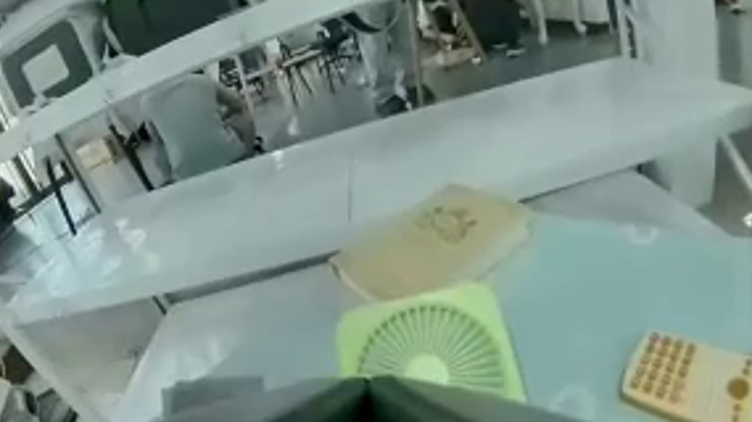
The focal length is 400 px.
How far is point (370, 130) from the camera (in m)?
1.186
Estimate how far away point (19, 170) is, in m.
3.744
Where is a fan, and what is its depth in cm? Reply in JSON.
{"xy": [434, 341], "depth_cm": 29.0}
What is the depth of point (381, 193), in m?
0.783
